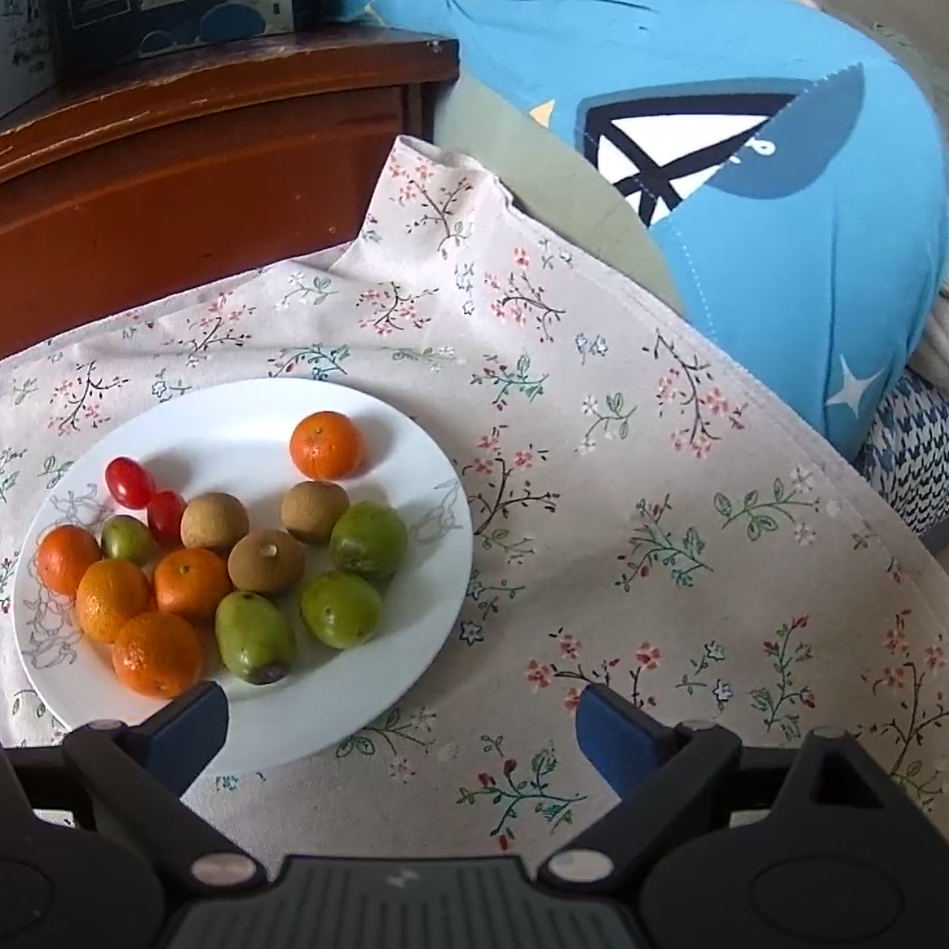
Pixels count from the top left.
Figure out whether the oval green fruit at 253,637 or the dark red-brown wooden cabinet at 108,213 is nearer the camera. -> the oval green fruit
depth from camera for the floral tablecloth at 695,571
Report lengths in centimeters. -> 24.3 cm
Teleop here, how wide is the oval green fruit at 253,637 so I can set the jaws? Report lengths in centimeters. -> 2.7 cm
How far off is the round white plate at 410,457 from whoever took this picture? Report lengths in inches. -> 10.8 in
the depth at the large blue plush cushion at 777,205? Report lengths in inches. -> 5.9 in
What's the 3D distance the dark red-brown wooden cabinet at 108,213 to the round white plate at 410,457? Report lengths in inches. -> 9.7 in
